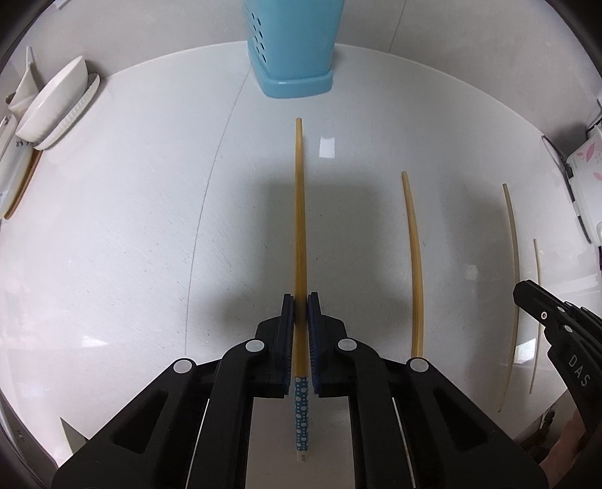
| sensor-to-point (313, 140) distance (centimetres) | 20 |
| viewer distance to point (479, 189) (centimetres) | 20 |
| point (329, 86) distance from viewpoint (centimetres) | 21 |
| point (161, 117) depth from viewpoint (centimetres) | 22 |
| range to point (435, 260) (centimetres) | 18 |
| point (251, 387) depth value (centimetres) | 6 |
| point (479, 189) ↔ point (251, 387) distance (centimetres) | 29 |
| Euclidean point (435, 260)–point (201, 394) (centimetres) | 20 |
